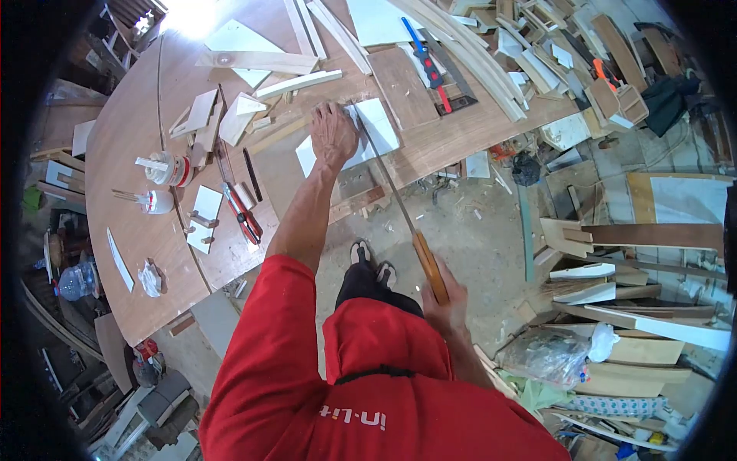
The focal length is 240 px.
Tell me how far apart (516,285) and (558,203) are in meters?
0.704

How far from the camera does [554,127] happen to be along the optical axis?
48.9 cm

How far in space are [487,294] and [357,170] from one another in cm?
123.7

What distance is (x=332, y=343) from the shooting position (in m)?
0.483

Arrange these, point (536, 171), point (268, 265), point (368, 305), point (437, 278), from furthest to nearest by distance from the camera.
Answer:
point (536, 171) > point (368, 305) > point (437, 278) > point (268, 265)

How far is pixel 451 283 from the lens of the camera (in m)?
0.364

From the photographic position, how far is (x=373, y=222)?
4.176ft

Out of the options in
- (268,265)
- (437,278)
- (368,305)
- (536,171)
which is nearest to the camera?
(268,265)

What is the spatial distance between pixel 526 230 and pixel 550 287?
484 millimetres

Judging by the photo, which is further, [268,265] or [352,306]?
[352,306]

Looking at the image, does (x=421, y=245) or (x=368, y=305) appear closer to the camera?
(x=421, y=245)

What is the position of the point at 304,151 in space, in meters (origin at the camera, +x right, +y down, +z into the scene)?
(-0.155, -0.175, 0.433)

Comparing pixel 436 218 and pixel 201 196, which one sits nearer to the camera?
pixel 201 196

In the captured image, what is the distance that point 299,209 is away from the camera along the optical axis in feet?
0.996

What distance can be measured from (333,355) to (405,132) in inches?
19.67

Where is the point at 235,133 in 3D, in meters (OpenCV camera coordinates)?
(-0.343, -0.247, 0.440)

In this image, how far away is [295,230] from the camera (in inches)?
11.04

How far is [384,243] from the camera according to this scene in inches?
50.11

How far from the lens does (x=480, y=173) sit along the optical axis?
118.4 cm

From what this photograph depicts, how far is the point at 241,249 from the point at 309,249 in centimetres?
30.3

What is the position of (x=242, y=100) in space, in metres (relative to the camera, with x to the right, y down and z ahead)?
(-0.336, -0.333, 0.426)

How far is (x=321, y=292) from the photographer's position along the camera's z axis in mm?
1277

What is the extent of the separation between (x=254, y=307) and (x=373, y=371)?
265 mm
